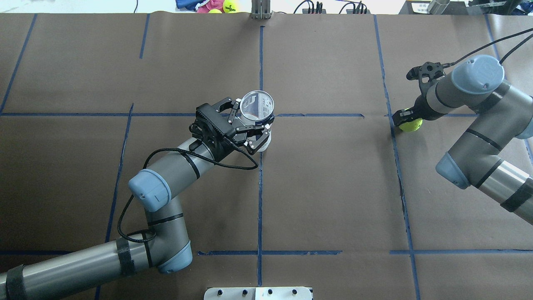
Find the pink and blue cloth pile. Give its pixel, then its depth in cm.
(198, 6), 115.5 cm
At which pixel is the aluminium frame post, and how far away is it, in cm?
(260, 9), 99.1 cm
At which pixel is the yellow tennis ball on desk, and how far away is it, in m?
(228, 6), 1.124 m
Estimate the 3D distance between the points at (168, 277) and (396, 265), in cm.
58.1
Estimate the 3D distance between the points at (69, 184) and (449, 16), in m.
1.350
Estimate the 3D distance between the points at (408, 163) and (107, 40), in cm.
104.9
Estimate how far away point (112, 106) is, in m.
0.900
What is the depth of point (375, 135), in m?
0.878
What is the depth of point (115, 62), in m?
0.967
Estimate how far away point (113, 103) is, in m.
0.906
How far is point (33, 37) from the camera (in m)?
0.987
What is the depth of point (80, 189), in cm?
81.2
